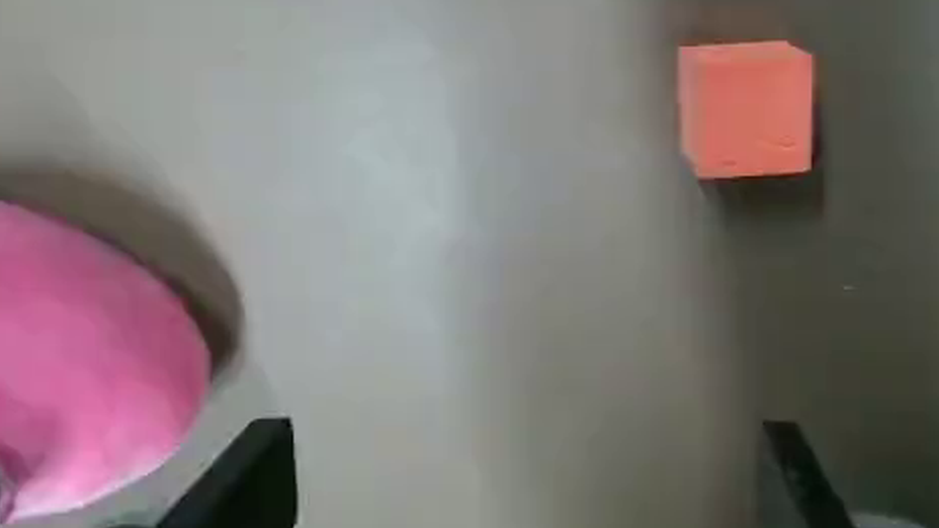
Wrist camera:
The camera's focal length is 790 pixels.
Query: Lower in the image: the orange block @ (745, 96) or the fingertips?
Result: The fingertips are lower in the image.
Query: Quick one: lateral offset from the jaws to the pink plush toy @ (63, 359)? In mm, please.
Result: Lining my fingers up with the pink plush toy @ (63, 359) takes a sideways move of 254 mm to the left.
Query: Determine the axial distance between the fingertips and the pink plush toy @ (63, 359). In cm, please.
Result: Projected onto the approach axis, the distance from the fingertips to the pink plush toy @ (63, 359) comes to 22.8 cm.
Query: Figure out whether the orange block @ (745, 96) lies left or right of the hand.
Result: With respect to the fingers, the orange block @ (745, 96) is located on the right.
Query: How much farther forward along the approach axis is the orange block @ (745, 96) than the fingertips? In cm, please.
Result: The orange block @ (745, 96) lies ahead of the gripper tips, along the gripper axis, by 25.7 cm.
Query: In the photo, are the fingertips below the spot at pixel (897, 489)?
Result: No.
